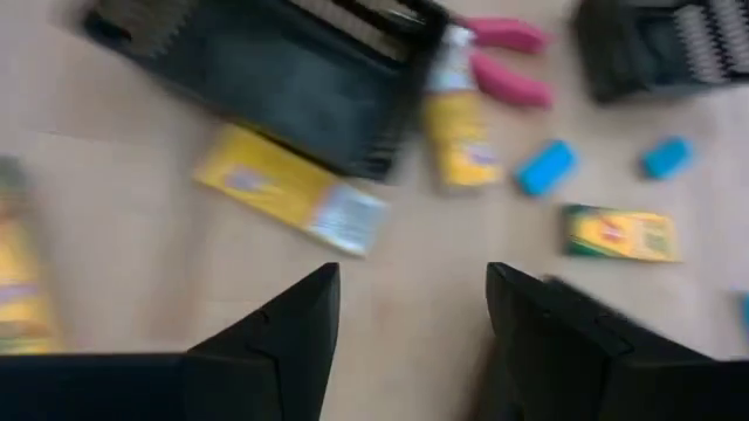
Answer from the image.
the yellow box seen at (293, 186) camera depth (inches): 8.7
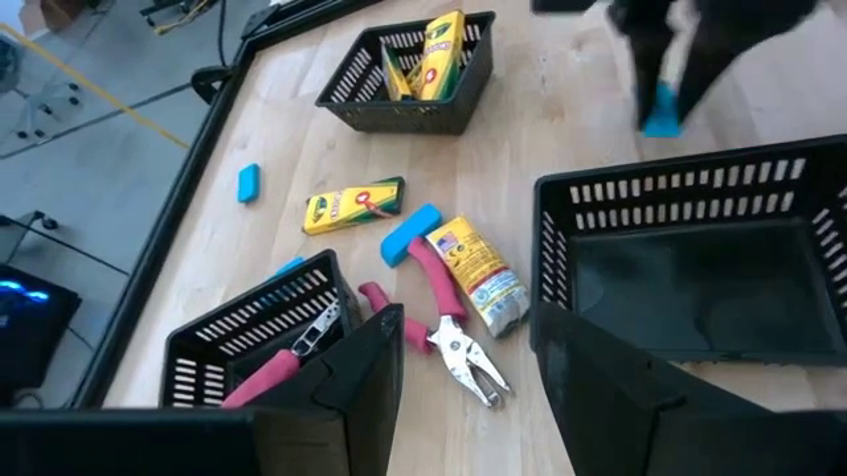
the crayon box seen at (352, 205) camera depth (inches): 15.2
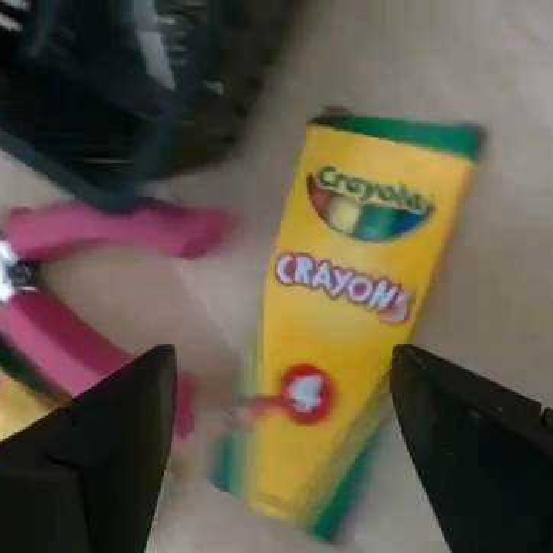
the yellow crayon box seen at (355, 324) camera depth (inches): 4.8
